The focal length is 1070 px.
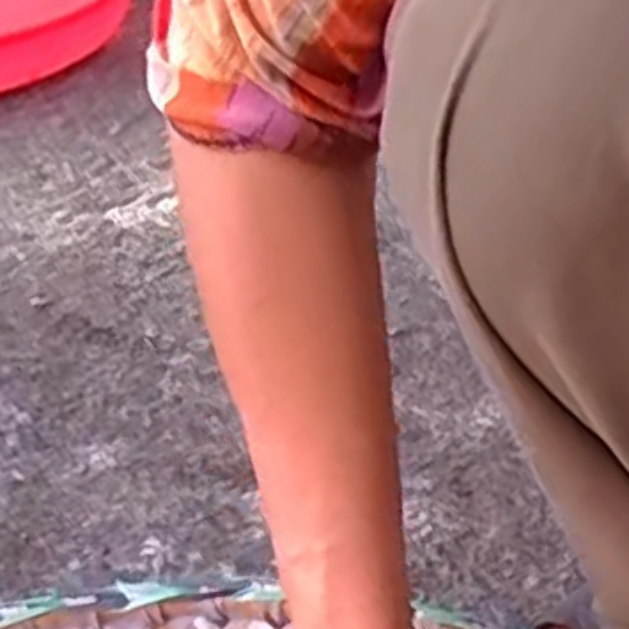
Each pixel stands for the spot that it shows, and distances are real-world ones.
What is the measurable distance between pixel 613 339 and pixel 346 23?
117 mm

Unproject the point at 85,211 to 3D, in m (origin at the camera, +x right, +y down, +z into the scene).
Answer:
(-0.207, -0.090, 1.001)

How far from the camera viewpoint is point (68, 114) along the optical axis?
3.863ft

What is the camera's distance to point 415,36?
264 mm

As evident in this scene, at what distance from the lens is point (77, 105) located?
1193mm

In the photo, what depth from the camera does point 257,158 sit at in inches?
13.62

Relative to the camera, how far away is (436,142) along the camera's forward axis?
0.247 metres

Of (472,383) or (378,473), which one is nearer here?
(378,473)

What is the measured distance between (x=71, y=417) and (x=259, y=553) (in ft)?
0.645

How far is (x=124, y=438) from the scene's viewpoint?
0.730 metres

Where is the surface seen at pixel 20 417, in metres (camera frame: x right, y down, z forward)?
(-0.206, 0.074, 0.753)

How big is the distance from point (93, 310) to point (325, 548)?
1.768 feet

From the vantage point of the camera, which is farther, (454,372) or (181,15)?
(454,372)

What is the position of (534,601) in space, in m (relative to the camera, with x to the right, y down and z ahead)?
(0.126, 0.163, 0.588)

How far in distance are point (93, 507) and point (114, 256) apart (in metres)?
0.310

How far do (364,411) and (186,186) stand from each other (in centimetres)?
9.5

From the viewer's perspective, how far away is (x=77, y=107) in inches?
46.76

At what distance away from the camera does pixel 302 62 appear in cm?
32.3

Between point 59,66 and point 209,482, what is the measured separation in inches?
28.32

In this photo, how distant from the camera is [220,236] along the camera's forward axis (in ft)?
1.134
